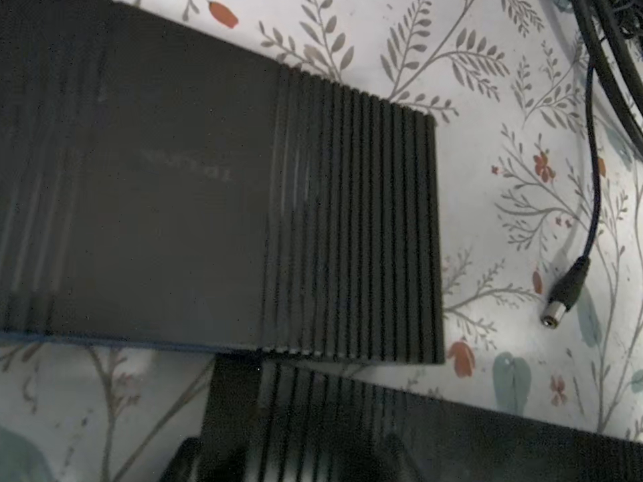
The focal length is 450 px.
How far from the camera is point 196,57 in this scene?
0.318ft

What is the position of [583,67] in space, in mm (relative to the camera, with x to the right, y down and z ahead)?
(138, -87, 243)

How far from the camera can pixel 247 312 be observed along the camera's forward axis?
3.66 inches

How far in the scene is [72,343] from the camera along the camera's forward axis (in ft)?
0.292

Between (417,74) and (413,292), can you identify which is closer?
(413,292)

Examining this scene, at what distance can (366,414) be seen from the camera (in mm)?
102

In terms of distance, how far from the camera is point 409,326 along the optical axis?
0.114m

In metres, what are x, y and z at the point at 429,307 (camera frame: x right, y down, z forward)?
(0.027, 0.015, 0.119)

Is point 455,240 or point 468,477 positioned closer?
point 468,477

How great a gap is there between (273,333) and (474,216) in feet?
0.354

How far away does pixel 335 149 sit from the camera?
0.112m

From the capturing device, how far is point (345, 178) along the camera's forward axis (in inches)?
4.42

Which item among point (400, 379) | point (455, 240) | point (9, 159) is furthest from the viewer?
point (455, 240)

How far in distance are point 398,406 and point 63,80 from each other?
3.77 inches

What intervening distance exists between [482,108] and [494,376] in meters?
0.100

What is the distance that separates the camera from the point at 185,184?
0.091 meters

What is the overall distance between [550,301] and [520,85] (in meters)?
0.092

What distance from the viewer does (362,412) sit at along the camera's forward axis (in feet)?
0.333

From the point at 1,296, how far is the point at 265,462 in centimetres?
5.5

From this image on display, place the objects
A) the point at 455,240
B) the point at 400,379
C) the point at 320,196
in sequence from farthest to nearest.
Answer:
the point at 455,240 > the point at 400,379 > the point at 320,196

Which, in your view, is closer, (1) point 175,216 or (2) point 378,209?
(1) point 175,216

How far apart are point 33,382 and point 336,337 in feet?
0.214

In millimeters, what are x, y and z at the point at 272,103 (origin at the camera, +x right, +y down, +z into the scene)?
(-12, -31, 105)
